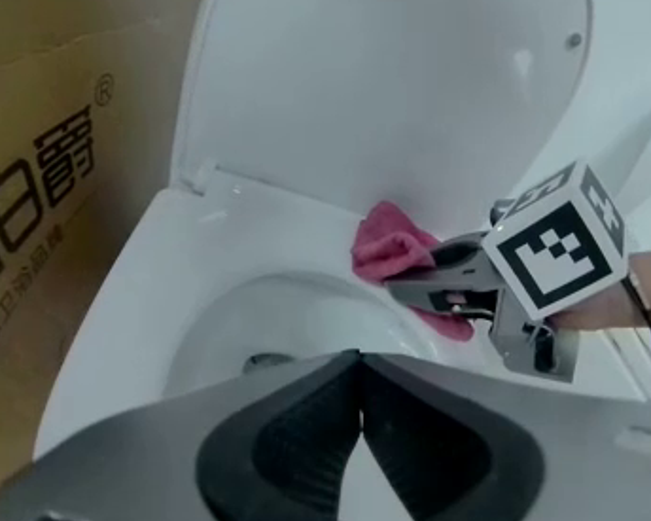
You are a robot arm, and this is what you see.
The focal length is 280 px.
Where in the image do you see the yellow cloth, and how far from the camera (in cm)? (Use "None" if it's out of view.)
None

Note to self: check how much farther the cloth at (392, 237) is from the camera than point (447, 396). Measure in cm. Leave out the unit. (Use "None" if it's out of view.)
17.6

Find the distance between point (489, 207) and the camera. Measure in cm. Leave out the unit.
31.1

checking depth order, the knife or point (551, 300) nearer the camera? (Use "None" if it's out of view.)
None

